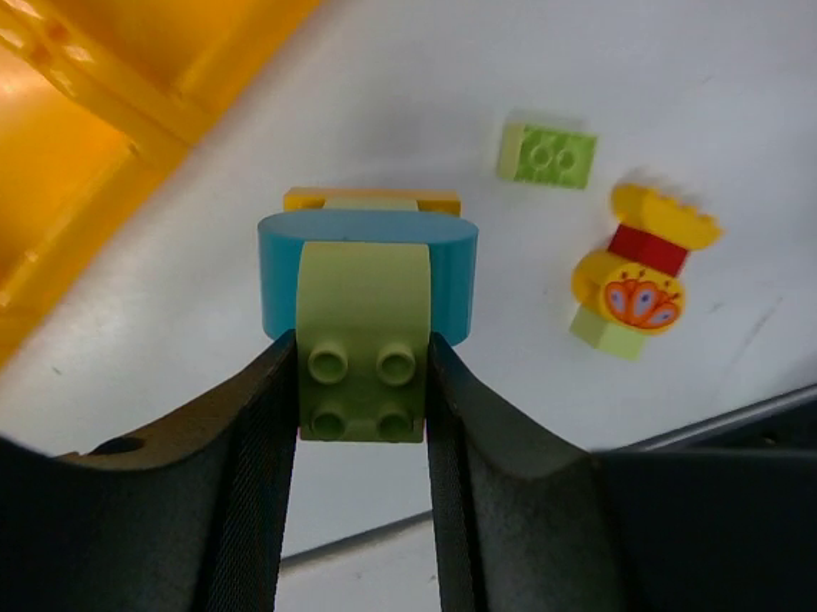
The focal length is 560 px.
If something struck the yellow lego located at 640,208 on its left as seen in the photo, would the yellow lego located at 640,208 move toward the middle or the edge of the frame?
The edge
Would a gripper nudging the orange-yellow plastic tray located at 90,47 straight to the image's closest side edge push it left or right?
Left
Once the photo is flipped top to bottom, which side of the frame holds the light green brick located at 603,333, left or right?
Right
